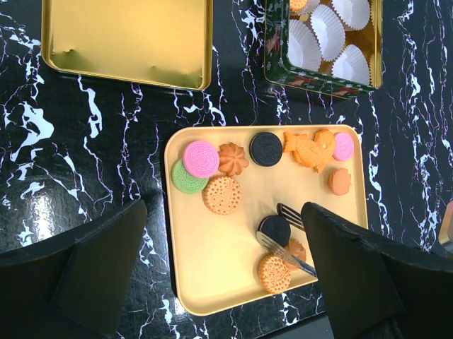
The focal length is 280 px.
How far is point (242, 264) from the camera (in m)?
0.35
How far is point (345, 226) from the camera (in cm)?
10.5
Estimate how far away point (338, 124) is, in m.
0.43
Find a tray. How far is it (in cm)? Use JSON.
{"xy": [145, 42], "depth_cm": 31.2}
